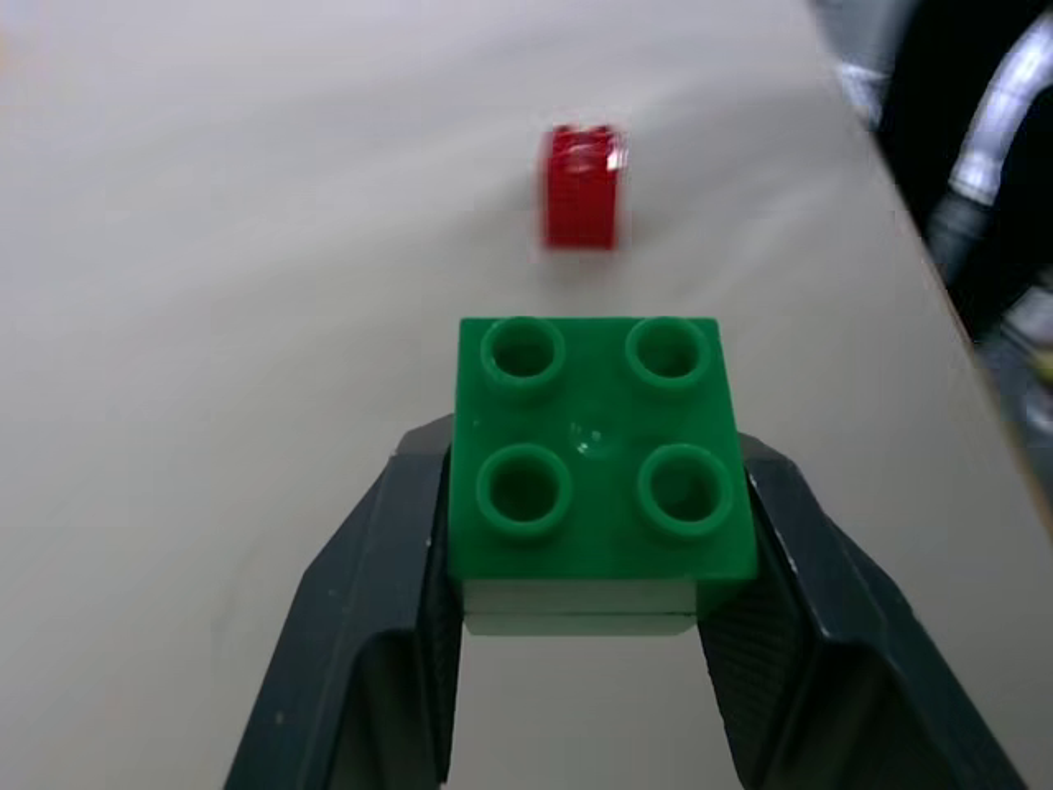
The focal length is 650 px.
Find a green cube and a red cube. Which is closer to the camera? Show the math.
Green cube: pixel (601, 517), depth ≈ 6.9 cm
Red cube: pixel (583, 157), depth ≈ 25.4 cm
Compare the depths: 6.9 < 25.4
Answer: green cube
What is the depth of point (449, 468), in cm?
7.9
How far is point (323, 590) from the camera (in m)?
0.062
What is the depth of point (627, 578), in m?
0.067
